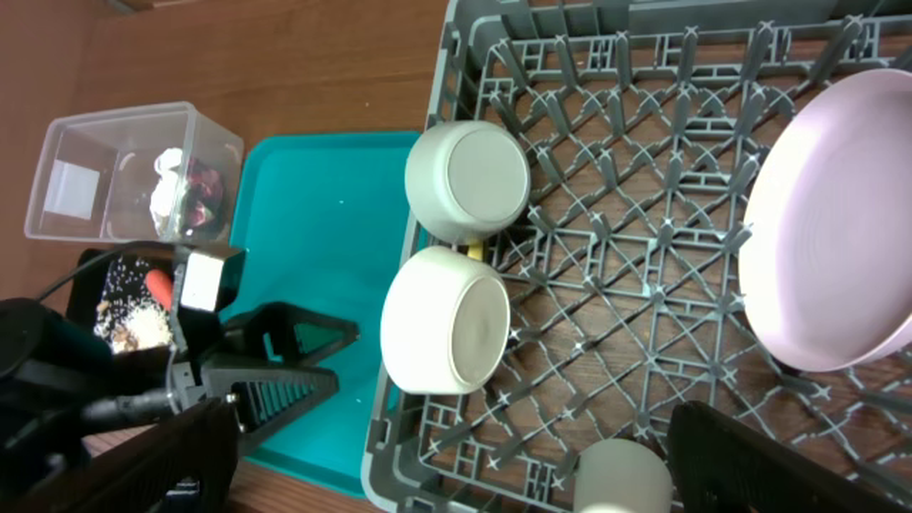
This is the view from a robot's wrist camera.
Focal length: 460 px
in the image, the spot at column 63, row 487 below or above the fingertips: below
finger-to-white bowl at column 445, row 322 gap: 25 cm
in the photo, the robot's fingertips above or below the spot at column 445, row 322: below
